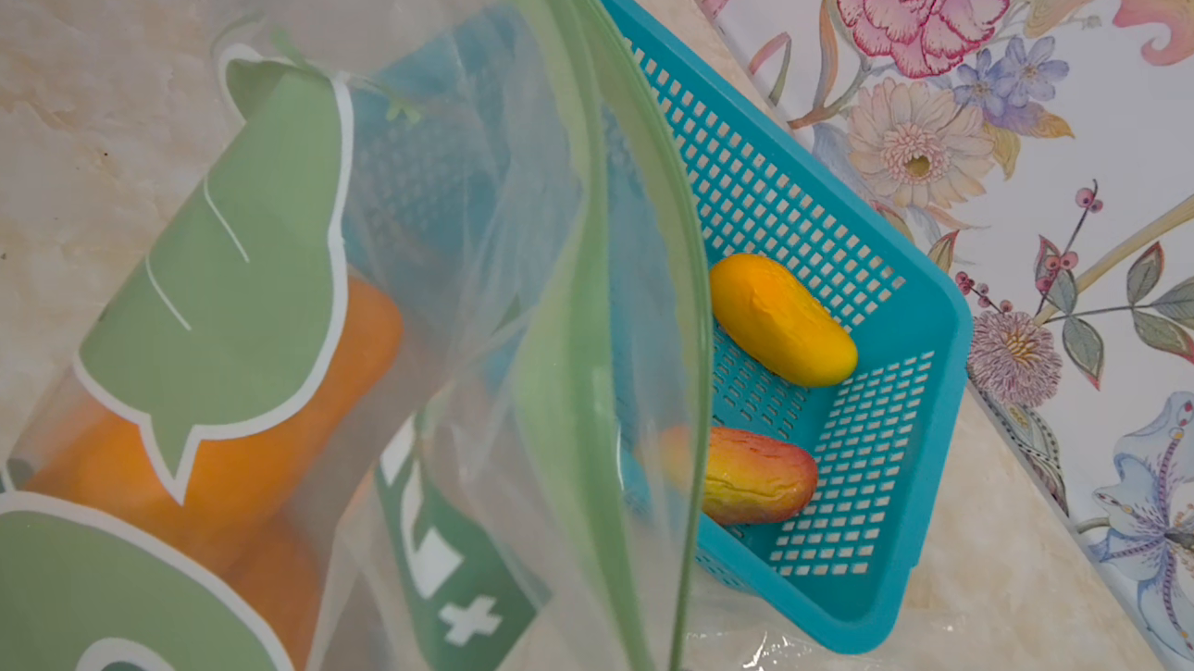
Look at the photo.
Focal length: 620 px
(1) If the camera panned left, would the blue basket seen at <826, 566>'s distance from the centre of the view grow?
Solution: yes
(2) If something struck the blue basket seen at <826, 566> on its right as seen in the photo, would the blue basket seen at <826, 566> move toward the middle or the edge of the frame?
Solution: the middle
